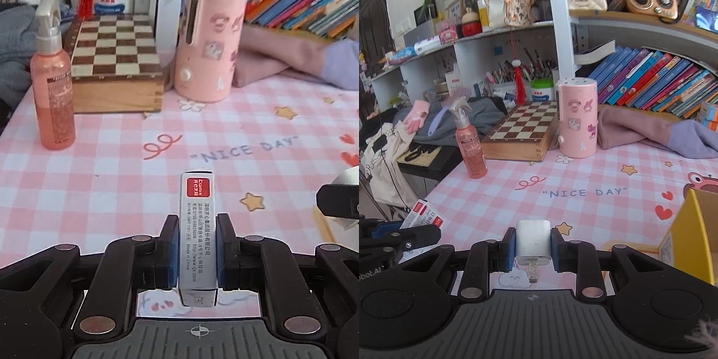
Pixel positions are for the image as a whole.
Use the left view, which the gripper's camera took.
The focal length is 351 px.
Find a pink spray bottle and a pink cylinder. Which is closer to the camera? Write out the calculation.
Pink spray bottle: pixel (54, 92), depth ≈ 33.1 cm
Pink cylinder: pixel (210, 40), depth ≈ 44.3 cm
Comparison: 33.1 < 44.3
Closer: pink spray bottle
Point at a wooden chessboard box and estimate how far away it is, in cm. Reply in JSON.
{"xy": [116, 62], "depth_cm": 45.9}
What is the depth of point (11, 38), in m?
0.431
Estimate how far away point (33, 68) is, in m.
0.318
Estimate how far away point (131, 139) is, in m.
0.411
